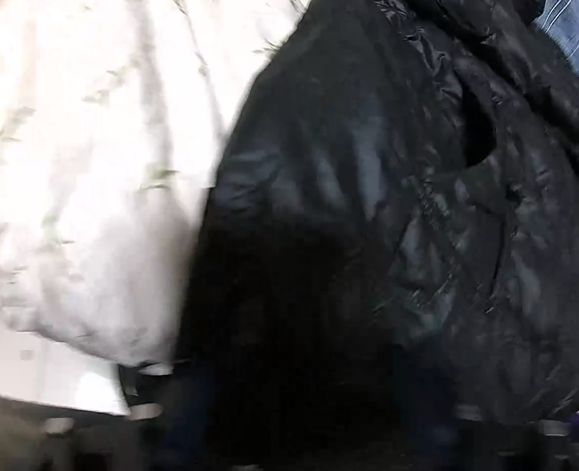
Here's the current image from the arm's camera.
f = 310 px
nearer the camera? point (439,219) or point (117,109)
Point (117,109)
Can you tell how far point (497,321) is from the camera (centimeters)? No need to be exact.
Around 13 cm
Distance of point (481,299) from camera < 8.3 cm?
No
